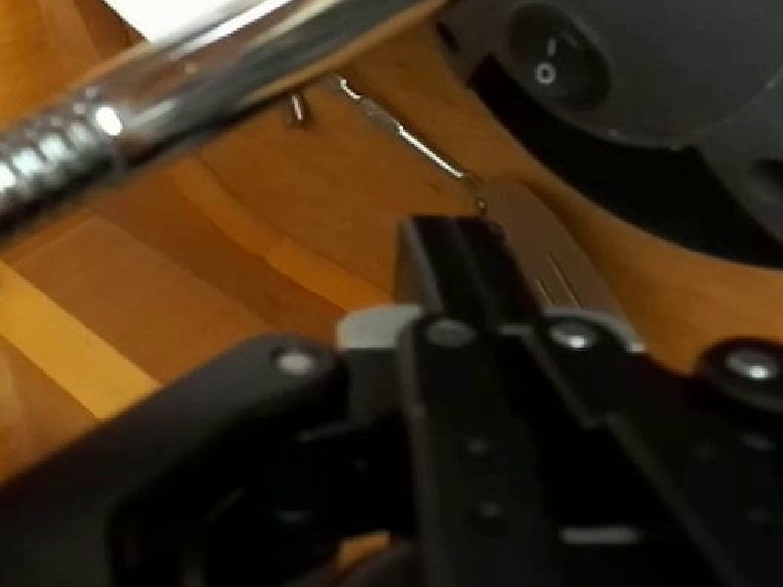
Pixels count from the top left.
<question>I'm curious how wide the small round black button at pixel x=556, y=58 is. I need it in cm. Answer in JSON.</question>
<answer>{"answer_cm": 2.2}</answer>
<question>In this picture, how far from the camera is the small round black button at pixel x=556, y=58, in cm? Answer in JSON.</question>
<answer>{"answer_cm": 19.6}</answer>
